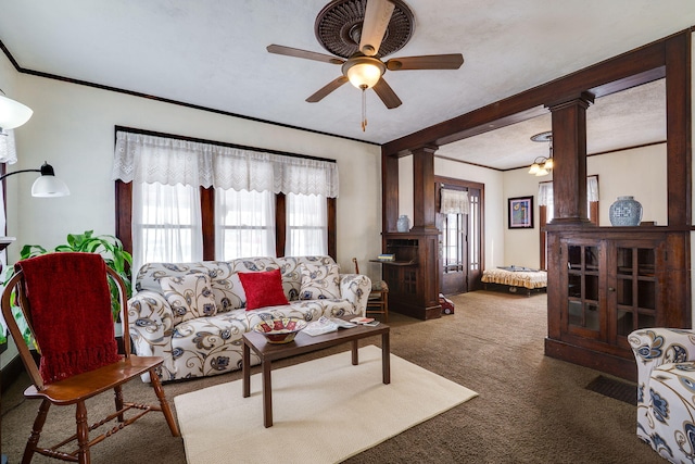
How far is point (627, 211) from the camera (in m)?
2.586
